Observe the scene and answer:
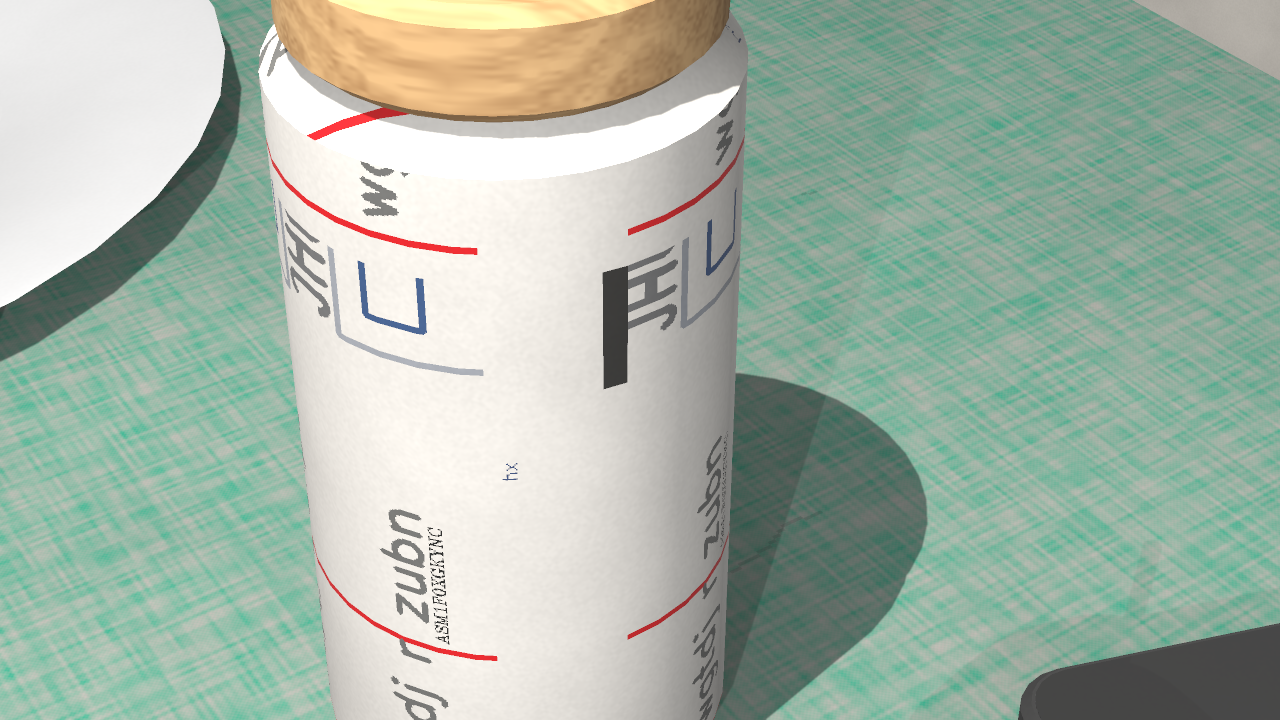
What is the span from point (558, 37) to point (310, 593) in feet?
0.48

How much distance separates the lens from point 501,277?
0.834ft

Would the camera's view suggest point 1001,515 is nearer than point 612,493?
No

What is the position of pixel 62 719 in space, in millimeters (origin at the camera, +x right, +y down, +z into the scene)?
(-90, 56, 335)

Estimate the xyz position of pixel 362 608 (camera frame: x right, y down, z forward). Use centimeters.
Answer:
(-3.8, 3.4, 29.8)

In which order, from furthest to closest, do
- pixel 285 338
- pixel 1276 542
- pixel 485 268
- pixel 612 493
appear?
pixel 285 338, pixel 1276 542, pixel 612 493, pixel 485 268

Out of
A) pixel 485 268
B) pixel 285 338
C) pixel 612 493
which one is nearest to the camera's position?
pixel 485 268

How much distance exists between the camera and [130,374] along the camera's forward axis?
0.41 meters

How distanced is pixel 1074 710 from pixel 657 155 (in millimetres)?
124

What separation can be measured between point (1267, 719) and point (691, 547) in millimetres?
96

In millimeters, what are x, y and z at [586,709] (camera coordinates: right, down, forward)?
(-7, 49, 300)

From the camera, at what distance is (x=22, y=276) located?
40.6 cm

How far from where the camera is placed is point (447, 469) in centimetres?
27.3

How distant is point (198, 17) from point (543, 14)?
267 millimetres

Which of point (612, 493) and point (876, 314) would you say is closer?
point (612, 493)

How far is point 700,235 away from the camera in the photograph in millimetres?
266

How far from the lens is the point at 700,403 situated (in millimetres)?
283

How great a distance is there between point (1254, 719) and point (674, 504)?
0.10m

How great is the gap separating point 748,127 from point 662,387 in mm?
213

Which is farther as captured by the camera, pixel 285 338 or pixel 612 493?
pixel 285 338

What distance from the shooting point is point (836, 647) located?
1.144 feet

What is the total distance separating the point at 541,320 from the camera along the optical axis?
0.26 metres

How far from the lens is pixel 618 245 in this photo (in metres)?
0.26
